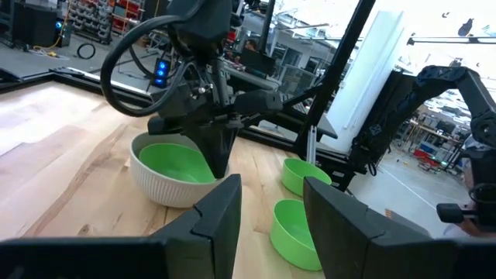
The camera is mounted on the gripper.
Is the green bowl at <174, 163> sitting left or right of the fingertips? Answer: left
Could you work out how far sideways the hand needs to shift to line up with the pale white-grey bowl at <167, 186>, in mm? Answer: 116 mm left
What forward distance along the approach axis separates the fingertips from the pale white-grey bowl at <167, 186>, in mm? Answer: 183 mm
